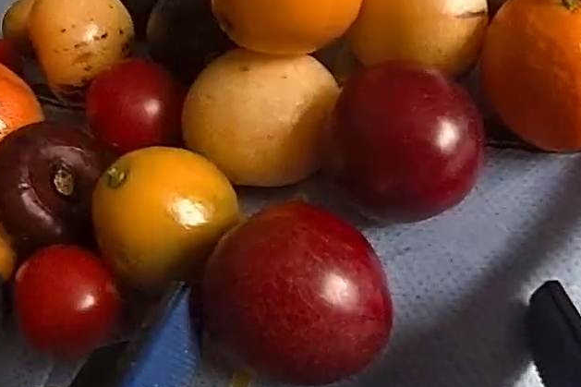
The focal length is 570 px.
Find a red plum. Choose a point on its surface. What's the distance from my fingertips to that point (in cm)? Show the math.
Where the fingertips would meet: at (368, 304), depth ≈ 12.9 cm
Red plum: at (297, 291), depth ≈ 10.8 cm
Ahead = object depth − fingertip depth = 10.8 − 12.9 = -2.1 cm
Right of the fingertips ≈ -1.4 cm
Down from the fingertips ≈ -0.9 cm
Distance = √(ahead² + right² + down²) = √((-2.1)² + (-1.4)² + (-0.9)²) = 2.7 cm
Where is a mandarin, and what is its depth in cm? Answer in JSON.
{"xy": [561, 69], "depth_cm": 13.4}
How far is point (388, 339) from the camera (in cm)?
13.1
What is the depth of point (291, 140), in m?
0.146
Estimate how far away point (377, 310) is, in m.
0.114
